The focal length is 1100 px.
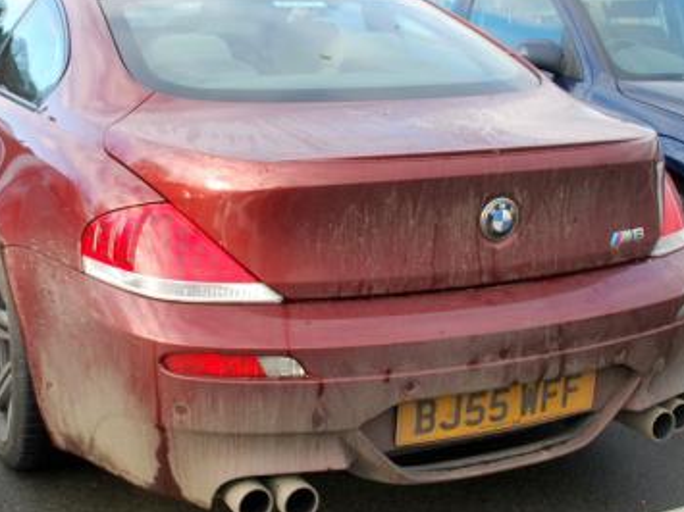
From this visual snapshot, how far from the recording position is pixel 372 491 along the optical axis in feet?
11.0

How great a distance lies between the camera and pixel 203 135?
276 cm

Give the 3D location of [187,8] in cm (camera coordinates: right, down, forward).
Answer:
(-50, -80, 353)

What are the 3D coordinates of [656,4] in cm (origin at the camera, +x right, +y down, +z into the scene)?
(153, -123, 539)

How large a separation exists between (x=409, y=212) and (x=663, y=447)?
1597 mm

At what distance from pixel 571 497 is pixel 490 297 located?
96 centimetres

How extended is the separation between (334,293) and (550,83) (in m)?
1.37

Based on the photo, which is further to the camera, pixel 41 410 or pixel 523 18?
pixel 523 18

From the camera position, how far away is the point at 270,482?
264cm

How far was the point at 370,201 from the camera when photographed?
259 centimetres

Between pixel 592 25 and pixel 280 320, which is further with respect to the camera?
pixel 592 25

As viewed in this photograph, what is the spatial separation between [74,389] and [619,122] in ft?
5.46

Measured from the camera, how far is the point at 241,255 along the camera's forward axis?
2.55 m

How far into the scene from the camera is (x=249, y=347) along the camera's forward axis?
2498 millimetres

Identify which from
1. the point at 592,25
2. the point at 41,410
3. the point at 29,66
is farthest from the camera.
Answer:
the point at 592,25

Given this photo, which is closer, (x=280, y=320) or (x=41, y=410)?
(x=280, y=320)

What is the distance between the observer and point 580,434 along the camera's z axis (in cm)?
295

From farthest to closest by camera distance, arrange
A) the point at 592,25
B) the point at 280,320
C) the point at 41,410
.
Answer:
the point at 592,25 → the point at 41,410 → the point at 280,320

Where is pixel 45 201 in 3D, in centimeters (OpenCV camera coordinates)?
(-80, -15, 296)

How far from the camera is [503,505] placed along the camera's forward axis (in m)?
3.33

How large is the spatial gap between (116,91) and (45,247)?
50cm

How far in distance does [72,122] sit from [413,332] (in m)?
1.17

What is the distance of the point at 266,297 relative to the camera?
256 centimetres
